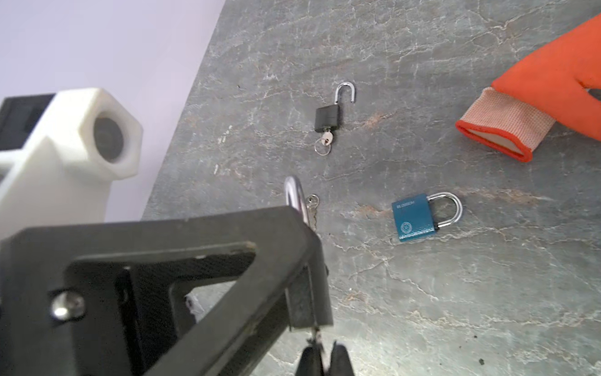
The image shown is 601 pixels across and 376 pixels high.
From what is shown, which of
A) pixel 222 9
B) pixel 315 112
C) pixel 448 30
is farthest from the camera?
pixel 222 9

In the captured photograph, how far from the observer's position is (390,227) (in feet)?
1.012

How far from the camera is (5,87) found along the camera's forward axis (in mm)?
474

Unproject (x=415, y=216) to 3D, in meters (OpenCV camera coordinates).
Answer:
(0.110, 0.025, 0.282)

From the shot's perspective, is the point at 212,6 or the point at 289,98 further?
the point at 212,6

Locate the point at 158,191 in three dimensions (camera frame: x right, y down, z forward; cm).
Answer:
(-26.4, 0.6, 59.2)

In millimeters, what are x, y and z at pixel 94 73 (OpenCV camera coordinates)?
(-344, -181, 540)

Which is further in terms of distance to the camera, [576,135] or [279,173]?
[279,173]

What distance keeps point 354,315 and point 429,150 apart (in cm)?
17.5

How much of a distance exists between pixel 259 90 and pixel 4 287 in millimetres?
444

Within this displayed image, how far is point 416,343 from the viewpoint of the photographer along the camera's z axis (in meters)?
0.267

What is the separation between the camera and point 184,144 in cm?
58.1

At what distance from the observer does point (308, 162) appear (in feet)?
1.295

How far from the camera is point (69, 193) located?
134 mm

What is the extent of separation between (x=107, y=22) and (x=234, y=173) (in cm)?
33.7

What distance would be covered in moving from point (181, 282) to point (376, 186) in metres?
0.244

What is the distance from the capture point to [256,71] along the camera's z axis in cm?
50.8

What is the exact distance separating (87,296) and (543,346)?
28.5cm

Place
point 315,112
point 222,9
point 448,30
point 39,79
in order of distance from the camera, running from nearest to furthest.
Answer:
point 448,30 < point 315,112 < point 39,79 < point 222,9

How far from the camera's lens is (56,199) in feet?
0.423

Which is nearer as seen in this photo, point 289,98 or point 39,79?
point 289,98

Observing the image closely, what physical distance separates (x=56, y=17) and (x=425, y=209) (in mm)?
600

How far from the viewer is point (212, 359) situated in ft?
0.254
